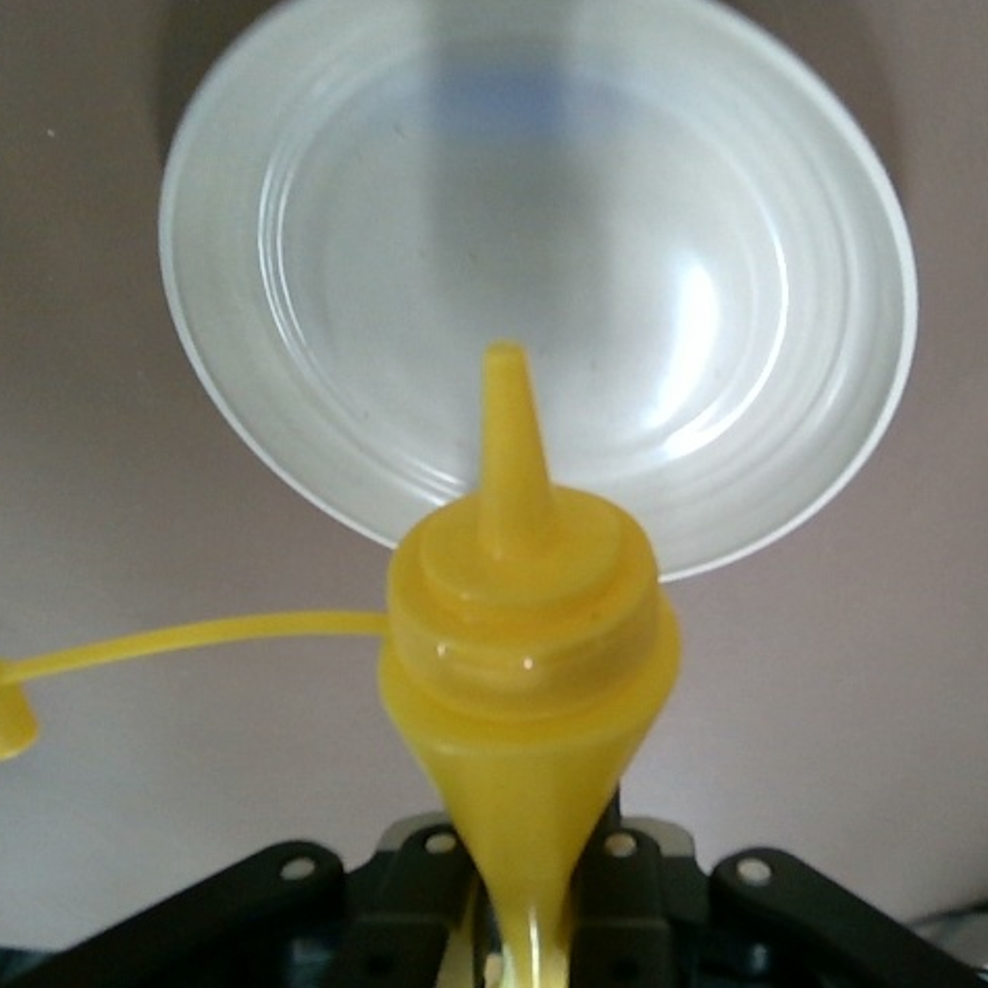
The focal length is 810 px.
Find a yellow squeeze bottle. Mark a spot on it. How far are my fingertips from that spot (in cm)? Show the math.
Where the fingertips would meet: pixel (555, 785), depth ≈ 16.4 cm
Yellow squeeze bottle: pixel (531, 650), depth ≈ 10.4 cm
Ahead = object depth − fingertip depth = 10.4 − 16.4 = -6.0 cm
Right of the fingertips ≈ 0.1 cm
Down from the fingertips ≈ -3.9 cm
Straight-line distance = √(ahead² + right² + down²) = √((-6.0)² + 0.1² + (-3.9)²) = 7.2 cm
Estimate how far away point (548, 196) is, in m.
0.209
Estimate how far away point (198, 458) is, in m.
0.297
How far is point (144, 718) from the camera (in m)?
0.463
